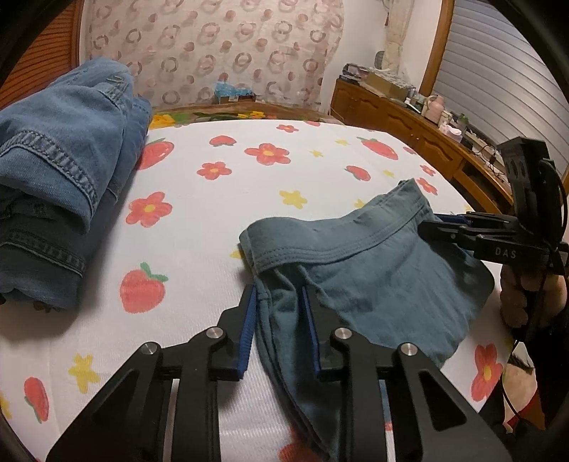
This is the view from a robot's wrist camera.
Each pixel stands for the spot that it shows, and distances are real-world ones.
**What is the distance between the point at column 260, row 214 and the point at column 374, row 356, measured point to point?**
The segment joining the point at column 260, row 214 and the point at column 374, row 356 has a length of 5.7 inches.

**Can you see the flowered bed sheet?**
yep

**Which one is closer to the lens, the point at column 401, row 216 or the point at column 267, row 254, in this image?**
Looking at the point at column 401, row 216 and the point at column 267, row 254, the camera sits closer to the point at column 267, row 254.

**Find a wooden dresser. Give the pixel, then the depth in inches. Write "none" for anything that's not in the picture.**
column 419, row 132, 46.2 inches

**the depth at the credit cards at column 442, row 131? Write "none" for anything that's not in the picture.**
none

